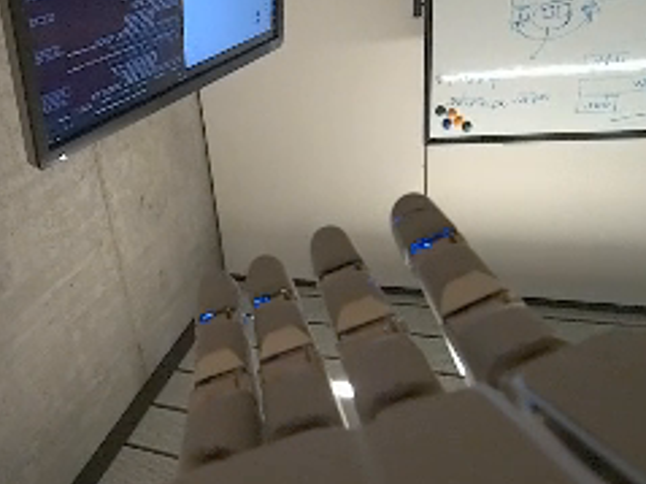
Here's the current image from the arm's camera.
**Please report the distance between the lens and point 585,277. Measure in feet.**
roughly 8.0 feet

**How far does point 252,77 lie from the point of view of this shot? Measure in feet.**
roughly 8.0 feet

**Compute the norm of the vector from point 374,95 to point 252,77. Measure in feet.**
roughly 1.6 feet

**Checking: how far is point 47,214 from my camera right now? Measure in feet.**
roughly 5.2 feet

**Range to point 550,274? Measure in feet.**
roughly 8.1 feet

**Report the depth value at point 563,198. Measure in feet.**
roughly 7.7 feet

